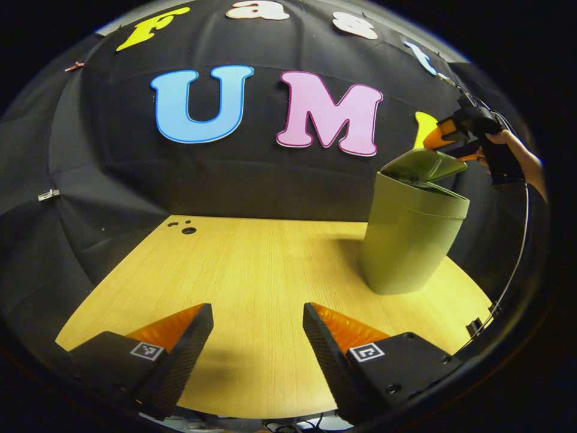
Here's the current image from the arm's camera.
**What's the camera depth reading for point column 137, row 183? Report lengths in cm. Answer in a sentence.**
From where the picture was taken, point column 137, row 183 is about 55.8 cm away.

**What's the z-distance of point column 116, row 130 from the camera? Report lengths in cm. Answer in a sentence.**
In this image, the depth of point column 116, row 130 is roughly 41.5 cm.

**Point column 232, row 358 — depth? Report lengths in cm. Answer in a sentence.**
Point column 232, row 358 lies at roughly 22.8 cm from the camera.

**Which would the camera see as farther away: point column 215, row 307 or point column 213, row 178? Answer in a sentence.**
Out of point column 215, row 307 and point column 213, row 178, the one further from the camera is point column 213, row 178.

